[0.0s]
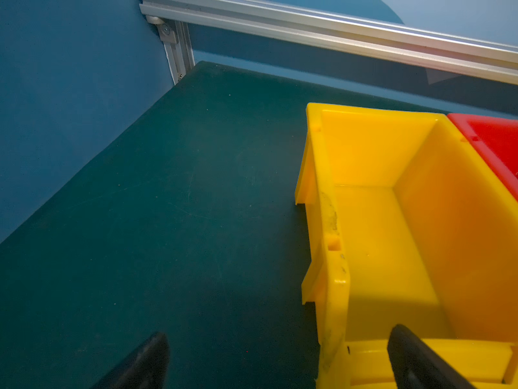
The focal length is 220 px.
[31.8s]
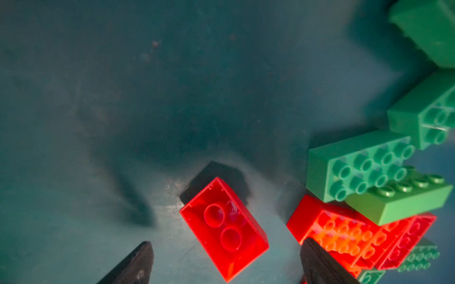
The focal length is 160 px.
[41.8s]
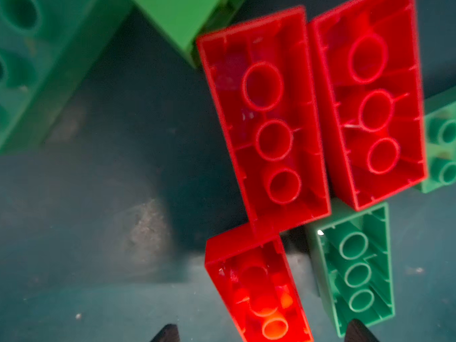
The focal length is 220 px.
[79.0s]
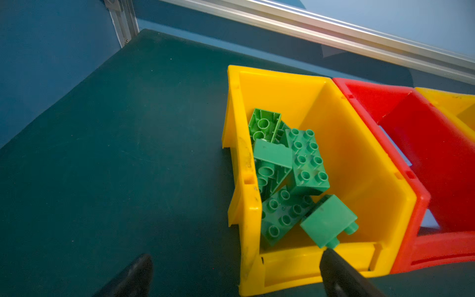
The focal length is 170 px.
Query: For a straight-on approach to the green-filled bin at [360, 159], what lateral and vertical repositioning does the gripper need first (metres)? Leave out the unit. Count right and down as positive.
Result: 0.110, -0.021
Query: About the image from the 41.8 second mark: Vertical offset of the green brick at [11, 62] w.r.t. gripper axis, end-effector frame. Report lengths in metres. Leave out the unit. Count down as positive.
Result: -0.090
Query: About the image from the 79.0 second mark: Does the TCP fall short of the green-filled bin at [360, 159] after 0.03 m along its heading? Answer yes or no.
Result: yes
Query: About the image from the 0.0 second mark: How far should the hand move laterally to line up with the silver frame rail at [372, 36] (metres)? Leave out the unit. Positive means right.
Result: 0.128
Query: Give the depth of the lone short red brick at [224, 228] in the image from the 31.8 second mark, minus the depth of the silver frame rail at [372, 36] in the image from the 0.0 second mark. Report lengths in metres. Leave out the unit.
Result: -0.186
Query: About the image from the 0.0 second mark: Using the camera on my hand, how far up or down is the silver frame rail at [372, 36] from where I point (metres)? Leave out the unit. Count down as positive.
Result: -0.146
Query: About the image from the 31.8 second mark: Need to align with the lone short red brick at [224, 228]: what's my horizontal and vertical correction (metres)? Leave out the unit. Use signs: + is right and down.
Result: 0.000, -0.008
